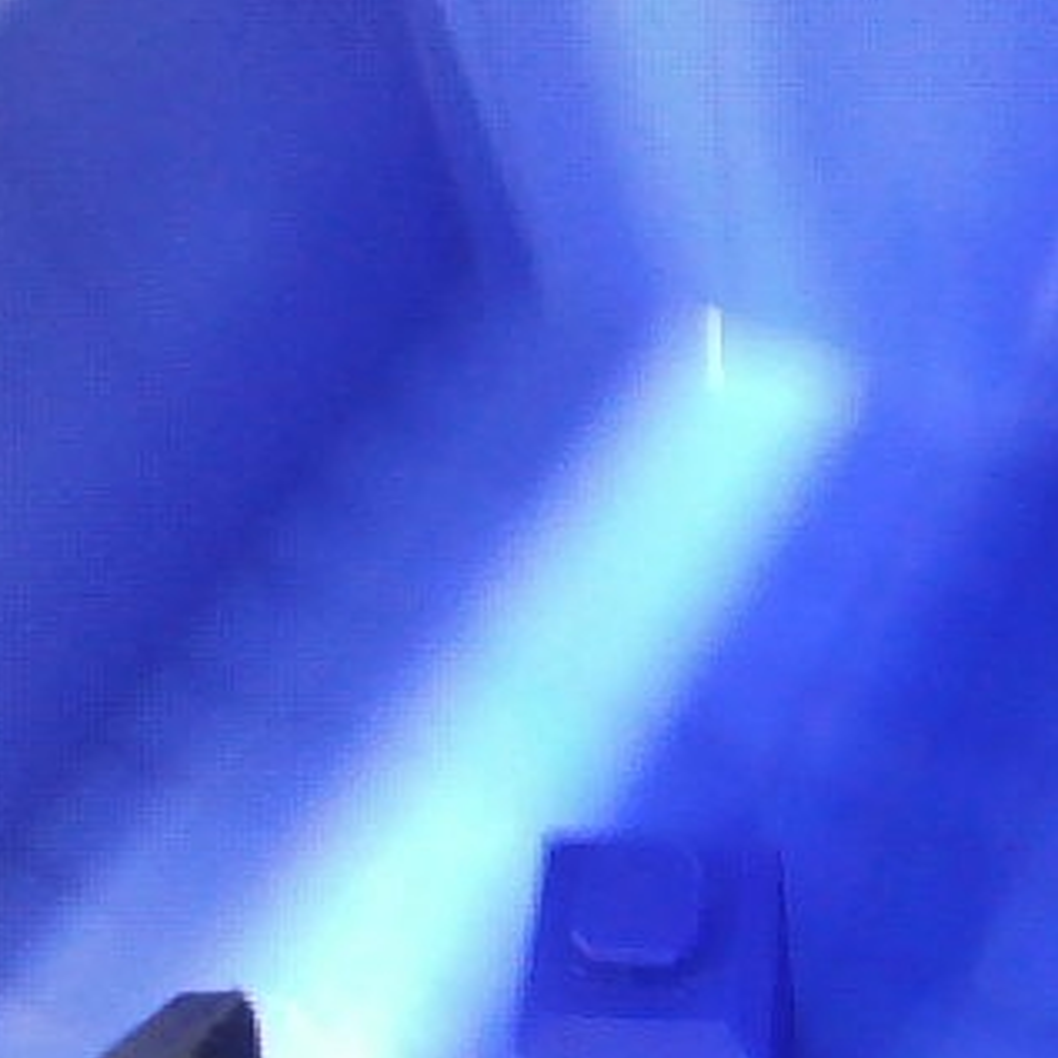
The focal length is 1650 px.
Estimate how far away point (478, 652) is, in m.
0.447
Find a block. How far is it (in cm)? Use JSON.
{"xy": [652, 1019], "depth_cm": 30.2}
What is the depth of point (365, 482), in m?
0.467
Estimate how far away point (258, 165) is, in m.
0.390
